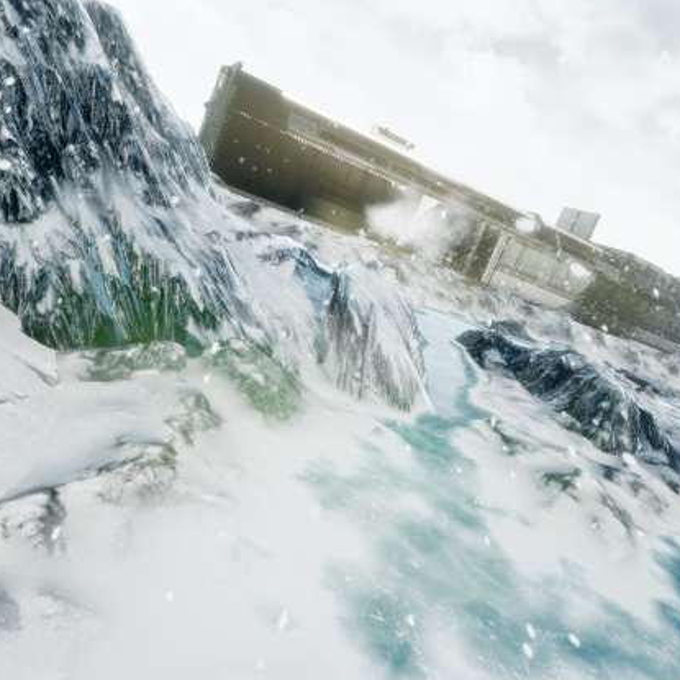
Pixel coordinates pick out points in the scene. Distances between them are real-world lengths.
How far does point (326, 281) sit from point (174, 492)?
17.1ft

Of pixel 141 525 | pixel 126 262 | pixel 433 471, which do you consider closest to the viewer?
pixel 141 525

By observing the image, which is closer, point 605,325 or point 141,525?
point 141,525

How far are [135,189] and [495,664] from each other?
5.80 metres

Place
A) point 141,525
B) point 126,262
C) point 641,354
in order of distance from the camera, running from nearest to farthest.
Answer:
point 141,525, point 126,262, point 641,354

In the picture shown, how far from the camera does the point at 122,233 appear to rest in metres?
5.78

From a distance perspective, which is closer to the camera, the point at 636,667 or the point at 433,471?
the point at 636,667

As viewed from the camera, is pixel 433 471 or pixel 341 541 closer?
pixel 341 541

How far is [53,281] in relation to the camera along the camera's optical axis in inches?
198

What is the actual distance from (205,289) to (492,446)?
4.21 meters

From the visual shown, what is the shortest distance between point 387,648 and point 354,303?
441 cm

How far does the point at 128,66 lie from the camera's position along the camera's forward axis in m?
9.37

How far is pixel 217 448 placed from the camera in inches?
177

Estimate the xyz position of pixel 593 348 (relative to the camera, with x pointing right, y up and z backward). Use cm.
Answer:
(1187, -34, -2354)

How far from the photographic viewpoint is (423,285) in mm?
18991

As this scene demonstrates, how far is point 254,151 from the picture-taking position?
20.2m

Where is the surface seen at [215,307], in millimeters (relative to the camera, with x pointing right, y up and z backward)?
(-1315, 375, -5778)

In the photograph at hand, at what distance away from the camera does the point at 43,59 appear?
234 inches

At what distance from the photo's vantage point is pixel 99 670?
2.67m

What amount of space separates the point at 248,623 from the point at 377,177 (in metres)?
20.9

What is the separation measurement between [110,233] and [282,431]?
9.17ft

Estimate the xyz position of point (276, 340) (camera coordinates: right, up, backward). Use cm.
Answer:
(-78, 2, -679)

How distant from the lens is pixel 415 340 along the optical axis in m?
8.83
